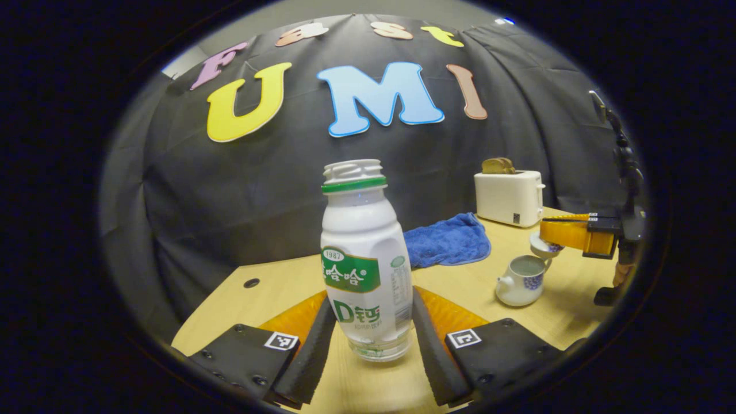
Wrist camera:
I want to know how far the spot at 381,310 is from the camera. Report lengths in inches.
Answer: 3.8 in or so.
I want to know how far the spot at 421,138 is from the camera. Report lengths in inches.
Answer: 20.4 in or so.
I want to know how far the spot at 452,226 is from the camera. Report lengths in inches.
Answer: 18.4 in or so.
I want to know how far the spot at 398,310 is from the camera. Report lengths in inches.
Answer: 4.1 in or so.
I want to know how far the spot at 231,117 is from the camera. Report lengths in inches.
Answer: 16.5 in or so.
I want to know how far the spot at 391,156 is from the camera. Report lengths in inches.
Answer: 20.4 in or so.
